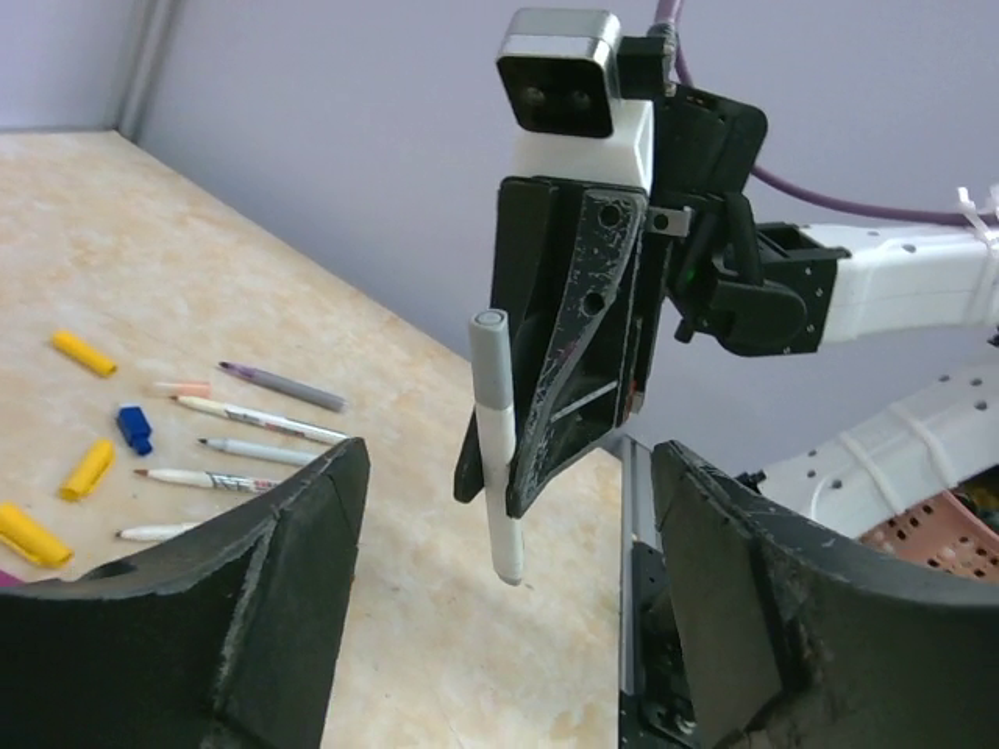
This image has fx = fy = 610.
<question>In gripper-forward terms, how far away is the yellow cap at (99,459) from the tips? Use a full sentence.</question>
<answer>To be level with the yellow cap at (99,459), the gripper must still advance 10.2 cm.</answer>
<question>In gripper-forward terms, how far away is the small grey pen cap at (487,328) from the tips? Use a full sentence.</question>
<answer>To be level with the small grey pen cap at (487,328), the gripper must still advance 4.3 cm.</answer>
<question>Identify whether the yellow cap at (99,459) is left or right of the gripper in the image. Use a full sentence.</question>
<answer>Compared with the jaws, the yellow cap at (99,459) is off to the left.</answer>
